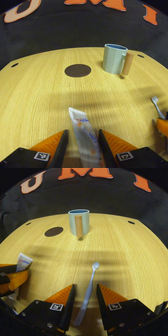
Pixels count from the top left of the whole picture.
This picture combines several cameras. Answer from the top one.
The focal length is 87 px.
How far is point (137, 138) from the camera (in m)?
0.14
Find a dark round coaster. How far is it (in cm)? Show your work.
Location: (77, 70)
Edge pixels: (64, 70), (91, 70)
Apparent size = 91 - 64 = 27 px
Actual size ≈ 9.5 cm
Distance from the camera = focal length · actual size / apparent size = 87 · 9.5 / 27 = 30.6 cm
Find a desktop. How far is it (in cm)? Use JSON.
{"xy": [22, 99], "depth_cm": 21.2}
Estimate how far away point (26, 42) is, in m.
0.36
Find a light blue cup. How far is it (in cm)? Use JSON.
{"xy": [113, 59], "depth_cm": 24.2}
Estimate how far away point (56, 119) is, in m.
0.17
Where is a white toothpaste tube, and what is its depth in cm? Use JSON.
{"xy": [86, 143], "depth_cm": 12.1}
